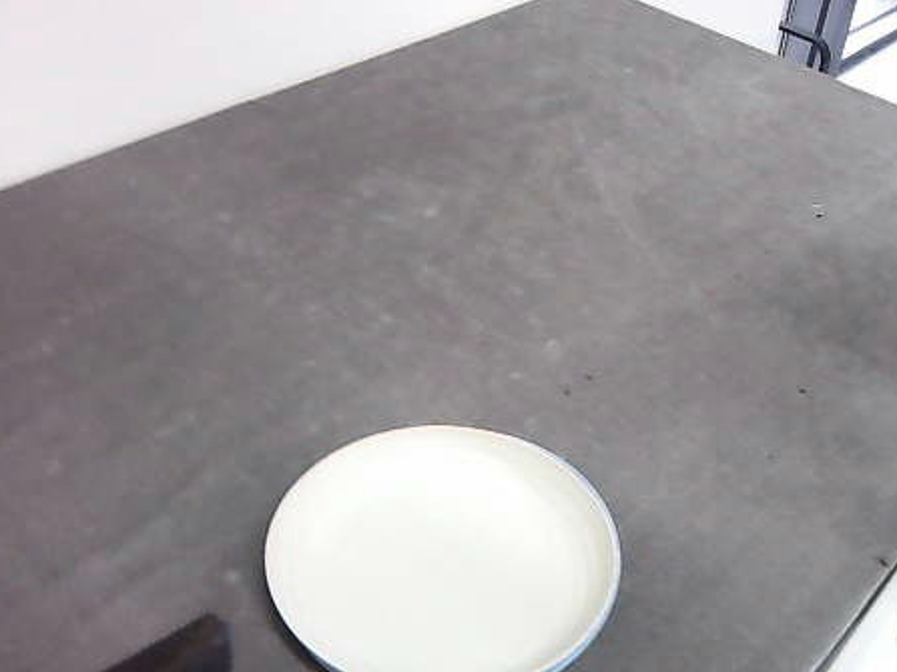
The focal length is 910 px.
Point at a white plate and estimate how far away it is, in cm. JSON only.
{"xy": [442, 556], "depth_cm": 55.7}
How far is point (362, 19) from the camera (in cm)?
101.1
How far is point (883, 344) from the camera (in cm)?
75.0
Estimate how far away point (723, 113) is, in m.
1.019
